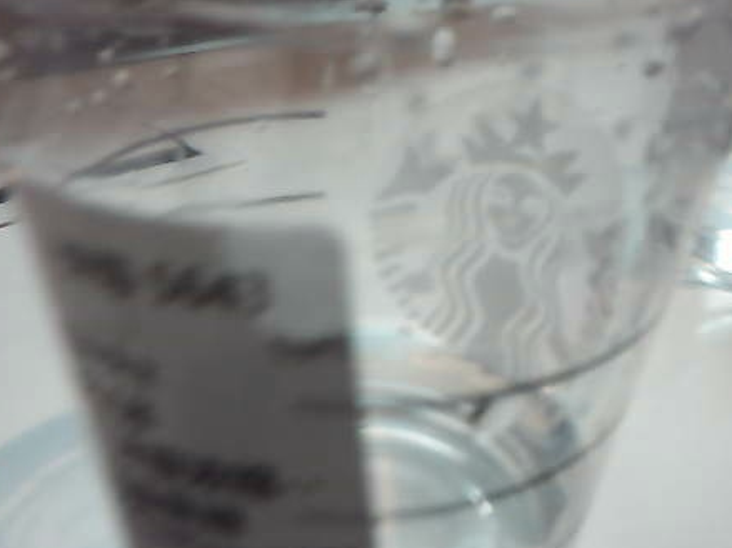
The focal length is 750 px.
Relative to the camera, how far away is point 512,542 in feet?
0.507

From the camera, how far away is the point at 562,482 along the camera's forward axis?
0.169 m

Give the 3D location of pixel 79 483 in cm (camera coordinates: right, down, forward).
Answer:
(-6.2, 4.6, 16.8)

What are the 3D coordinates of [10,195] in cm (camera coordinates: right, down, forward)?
(-13.2, -2.9, 29.6)

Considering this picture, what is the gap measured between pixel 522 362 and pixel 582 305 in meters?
0.040

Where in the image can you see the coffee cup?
(359, 322)

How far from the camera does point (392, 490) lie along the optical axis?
0.547ft

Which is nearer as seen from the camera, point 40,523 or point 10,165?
point 40,523

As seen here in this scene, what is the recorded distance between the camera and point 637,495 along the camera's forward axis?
0.166 meters

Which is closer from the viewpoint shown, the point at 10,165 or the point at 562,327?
the point at 562,327

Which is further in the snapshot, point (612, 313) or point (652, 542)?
point (612, 313)

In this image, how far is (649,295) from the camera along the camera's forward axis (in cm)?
24.4

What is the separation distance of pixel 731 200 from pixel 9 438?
8.48 inches

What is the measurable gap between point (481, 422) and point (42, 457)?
0.102 m

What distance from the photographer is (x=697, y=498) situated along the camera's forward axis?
0.542 ft

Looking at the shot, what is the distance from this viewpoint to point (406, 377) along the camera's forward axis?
0.666 ft

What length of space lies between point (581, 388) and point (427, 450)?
0.164 feet

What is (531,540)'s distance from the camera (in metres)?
0.155
